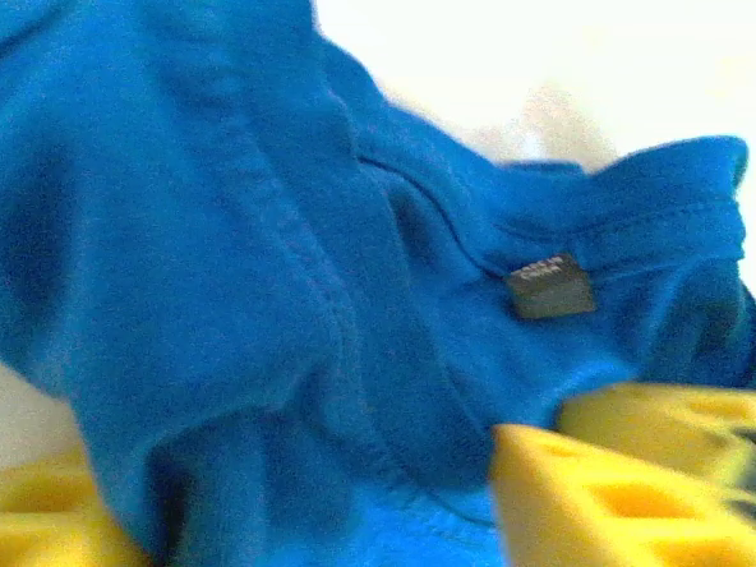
vertical distance from gripper axis to the grey neck label (tool frame)? Measure in meters. Answer in JSON. Use signs: + is down.
=> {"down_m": -0.019}
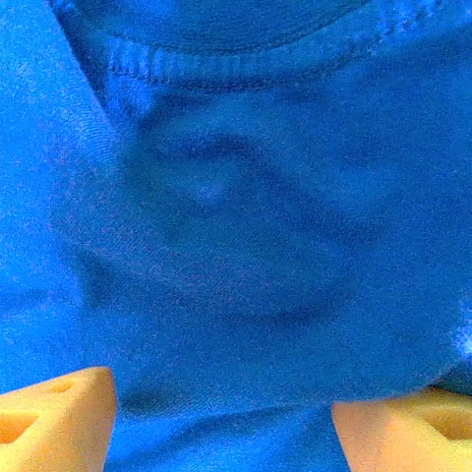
vertical distance from gripper axis to the cloth at column 244, row 197 (tool frame)? Measure in meters. Answer in JSON. Use signs: + is down.
=> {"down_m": -0.041}
